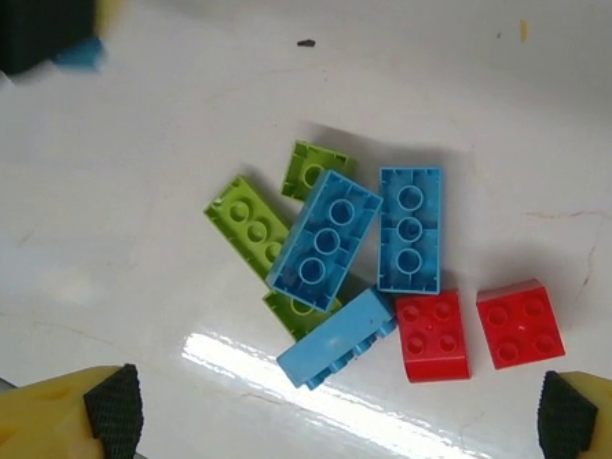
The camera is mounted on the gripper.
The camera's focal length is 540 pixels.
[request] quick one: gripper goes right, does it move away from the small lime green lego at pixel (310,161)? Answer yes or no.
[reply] yes
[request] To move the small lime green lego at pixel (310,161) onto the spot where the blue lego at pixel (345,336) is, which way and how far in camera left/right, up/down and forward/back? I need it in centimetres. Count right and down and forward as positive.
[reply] +1.9, +8.9, -2.1
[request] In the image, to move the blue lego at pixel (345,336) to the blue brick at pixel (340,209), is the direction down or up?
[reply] up
